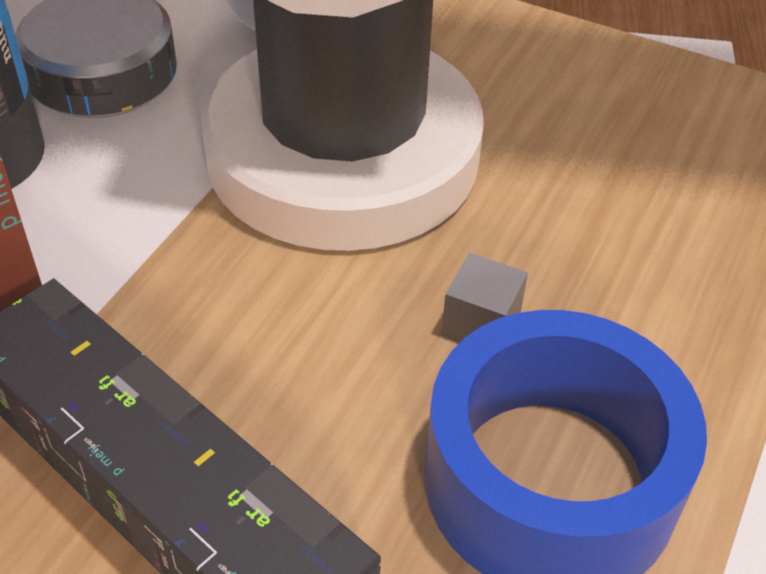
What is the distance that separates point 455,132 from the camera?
532 millimetres

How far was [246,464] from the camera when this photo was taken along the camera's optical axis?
15.46 inches

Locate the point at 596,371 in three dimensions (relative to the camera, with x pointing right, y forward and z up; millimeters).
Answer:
(88, 438, -35)

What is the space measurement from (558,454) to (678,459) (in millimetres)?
67

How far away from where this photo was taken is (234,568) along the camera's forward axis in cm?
36.5

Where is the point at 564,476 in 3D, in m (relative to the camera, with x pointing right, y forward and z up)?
(0.075, 0.440, -0.078)

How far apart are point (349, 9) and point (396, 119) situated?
0.087 m

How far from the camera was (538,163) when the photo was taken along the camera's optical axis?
57.1 cm

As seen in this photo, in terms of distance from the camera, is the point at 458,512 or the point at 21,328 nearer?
the point at 458,512

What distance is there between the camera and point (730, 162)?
1.888ft

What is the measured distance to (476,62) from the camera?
630 millimetres

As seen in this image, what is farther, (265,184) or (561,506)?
(265,184)

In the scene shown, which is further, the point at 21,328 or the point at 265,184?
the point at 265,184

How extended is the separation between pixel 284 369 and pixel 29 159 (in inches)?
7.46

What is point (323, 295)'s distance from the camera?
0.504 m

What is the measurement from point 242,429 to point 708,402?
0.204 m

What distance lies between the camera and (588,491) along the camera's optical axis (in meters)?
0.436
